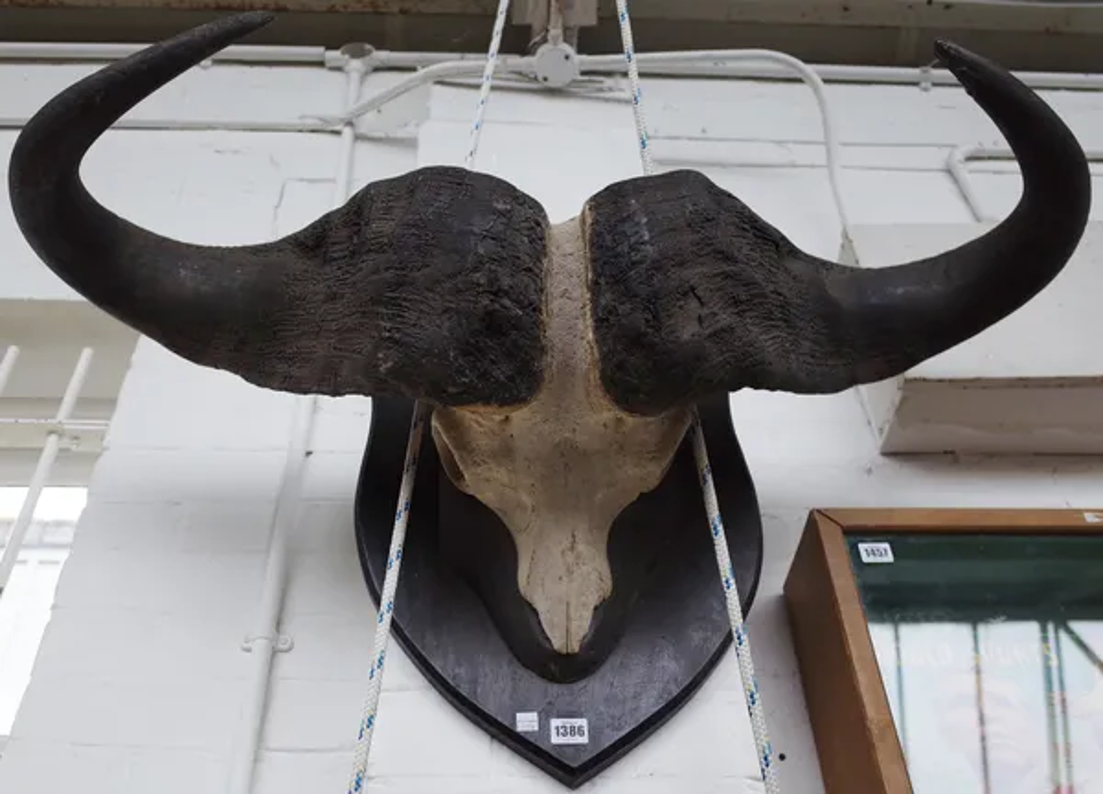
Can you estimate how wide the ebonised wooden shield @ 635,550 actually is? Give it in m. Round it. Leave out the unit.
0.4
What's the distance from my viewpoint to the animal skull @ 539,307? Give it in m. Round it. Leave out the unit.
1.5
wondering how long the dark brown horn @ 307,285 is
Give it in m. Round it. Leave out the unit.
0.5
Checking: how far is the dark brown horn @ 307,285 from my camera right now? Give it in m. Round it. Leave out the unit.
1.6
